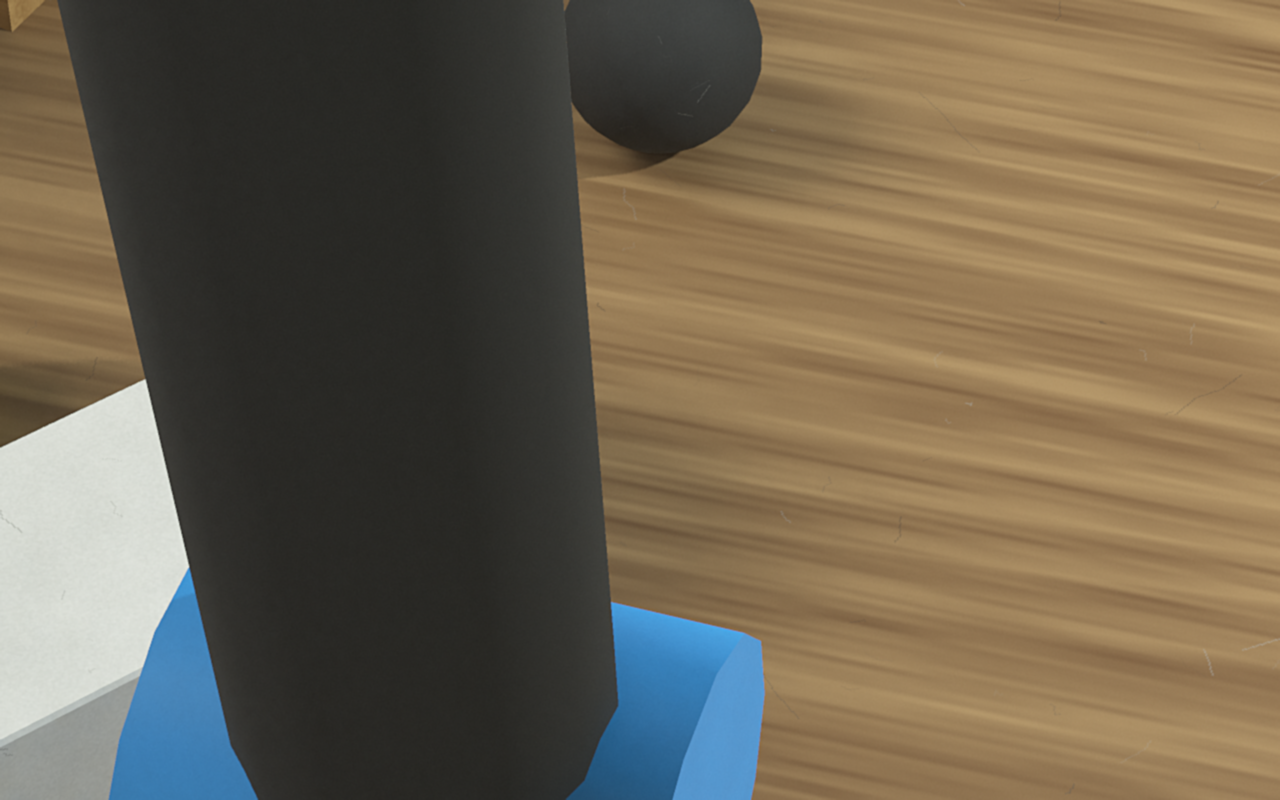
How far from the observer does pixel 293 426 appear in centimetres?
40.6

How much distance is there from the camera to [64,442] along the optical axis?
26.41 inches

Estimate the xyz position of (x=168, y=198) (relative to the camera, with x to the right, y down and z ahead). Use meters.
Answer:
(-0.047, -0.020, 0.382)

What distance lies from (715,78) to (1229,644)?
0.162m

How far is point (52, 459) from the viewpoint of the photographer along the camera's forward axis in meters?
0.668

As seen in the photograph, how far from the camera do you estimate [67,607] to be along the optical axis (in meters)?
0.643

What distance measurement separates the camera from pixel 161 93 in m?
0.368

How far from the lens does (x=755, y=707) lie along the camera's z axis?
0.526 meters

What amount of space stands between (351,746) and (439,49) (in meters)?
0.120

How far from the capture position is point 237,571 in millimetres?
436

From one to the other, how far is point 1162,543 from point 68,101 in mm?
256

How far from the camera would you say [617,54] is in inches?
30.84

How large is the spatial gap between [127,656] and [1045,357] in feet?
0.716

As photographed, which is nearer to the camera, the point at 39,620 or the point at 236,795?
the point at 236,795

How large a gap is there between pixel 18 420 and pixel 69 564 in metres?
0.109

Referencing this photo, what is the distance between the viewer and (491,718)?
455 millimetres

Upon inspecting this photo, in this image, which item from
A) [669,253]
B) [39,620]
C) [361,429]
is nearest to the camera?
[361,429]

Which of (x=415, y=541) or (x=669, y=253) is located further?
(x=669, y=253)

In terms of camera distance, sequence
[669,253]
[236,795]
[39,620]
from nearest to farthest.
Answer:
[236,795] < [39,620] < [669,253]

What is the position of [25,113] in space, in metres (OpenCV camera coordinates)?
(-0.131, -0.061, 0.820)

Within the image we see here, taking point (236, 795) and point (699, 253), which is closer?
point (236, 795)

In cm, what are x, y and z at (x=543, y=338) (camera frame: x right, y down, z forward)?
(-1.0, -0.7, 41.0)

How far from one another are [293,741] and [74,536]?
201 millimetres
